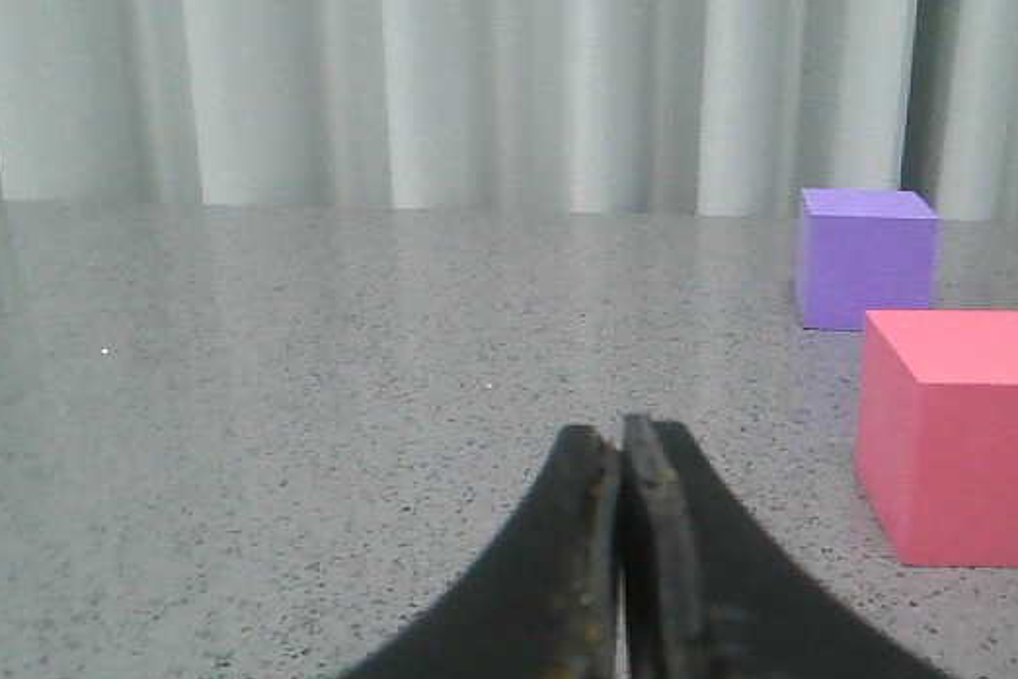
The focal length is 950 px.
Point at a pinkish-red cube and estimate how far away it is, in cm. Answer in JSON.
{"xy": [991, 414], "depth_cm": 27.6}
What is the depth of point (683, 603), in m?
0.079
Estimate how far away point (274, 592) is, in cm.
27.6
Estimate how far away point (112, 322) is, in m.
0.486
